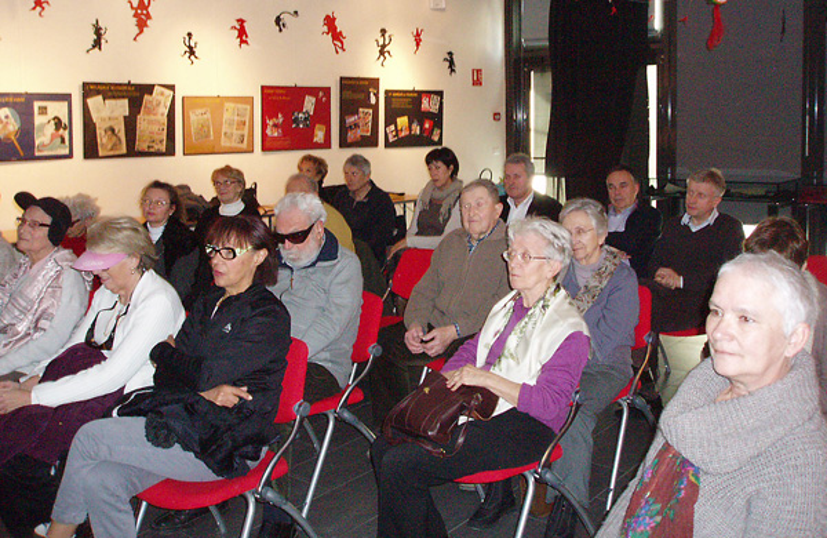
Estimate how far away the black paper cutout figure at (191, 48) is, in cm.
724.2
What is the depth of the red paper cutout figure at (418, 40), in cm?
963.3
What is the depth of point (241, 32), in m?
7.652
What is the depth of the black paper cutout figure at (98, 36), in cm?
658.6
